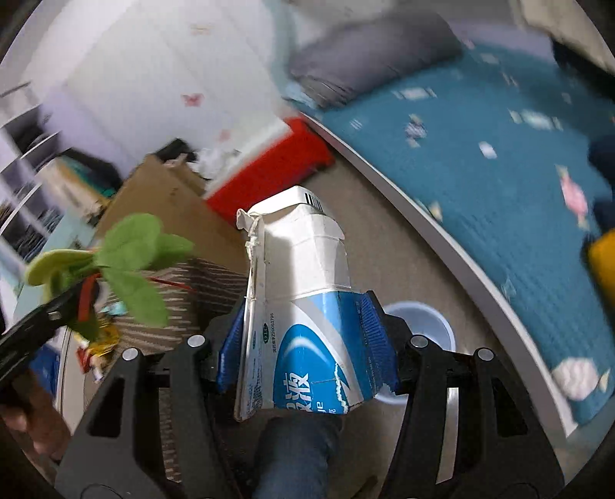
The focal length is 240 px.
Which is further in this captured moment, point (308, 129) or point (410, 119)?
point (308, 129)

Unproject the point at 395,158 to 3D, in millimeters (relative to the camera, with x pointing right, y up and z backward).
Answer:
(236, 214, -594)

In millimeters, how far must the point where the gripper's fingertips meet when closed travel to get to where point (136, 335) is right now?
286

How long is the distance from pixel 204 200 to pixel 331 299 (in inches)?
55.76

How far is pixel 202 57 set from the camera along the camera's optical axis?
1065 millimetres

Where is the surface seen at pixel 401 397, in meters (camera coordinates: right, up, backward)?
(0.209, -0.364, -0.414)

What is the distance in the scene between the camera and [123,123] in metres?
1.123

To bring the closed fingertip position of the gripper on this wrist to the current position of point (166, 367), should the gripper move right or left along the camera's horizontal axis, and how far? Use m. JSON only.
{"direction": "left", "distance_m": 0.051}

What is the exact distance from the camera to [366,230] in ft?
3.478

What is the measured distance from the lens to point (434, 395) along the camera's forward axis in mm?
48

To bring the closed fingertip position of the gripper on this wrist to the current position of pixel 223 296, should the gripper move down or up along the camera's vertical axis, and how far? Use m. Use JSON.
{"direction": "down", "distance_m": 0.054}

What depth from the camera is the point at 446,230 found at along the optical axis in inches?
16.42

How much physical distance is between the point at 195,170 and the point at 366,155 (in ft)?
3.672

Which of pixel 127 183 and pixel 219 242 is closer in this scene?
pixel 127 183

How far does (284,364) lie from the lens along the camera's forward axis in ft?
0.300

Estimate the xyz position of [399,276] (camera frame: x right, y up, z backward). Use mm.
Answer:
(343, -149, -847)

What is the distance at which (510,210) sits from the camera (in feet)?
1.082

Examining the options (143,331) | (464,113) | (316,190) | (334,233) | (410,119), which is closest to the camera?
(334,233)

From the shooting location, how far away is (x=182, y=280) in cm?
26.4

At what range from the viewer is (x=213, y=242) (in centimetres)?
119.6

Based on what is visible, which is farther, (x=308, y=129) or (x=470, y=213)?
(x=308, y=129)

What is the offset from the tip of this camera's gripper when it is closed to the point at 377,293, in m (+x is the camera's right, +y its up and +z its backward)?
(0.259, -0.180, -0.728)

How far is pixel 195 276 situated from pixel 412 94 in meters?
0.959

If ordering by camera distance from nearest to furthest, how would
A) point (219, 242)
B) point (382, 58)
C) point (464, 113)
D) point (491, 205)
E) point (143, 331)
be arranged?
point (143, 331) → point (491, 205) → point (464, 113) → point (382, 58) → point (219, 242)

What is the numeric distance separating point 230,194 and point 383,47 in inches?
46.21

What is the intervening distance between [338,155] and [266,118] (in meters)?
0.565

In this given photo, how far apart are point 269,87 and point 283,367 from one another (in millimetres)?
1650
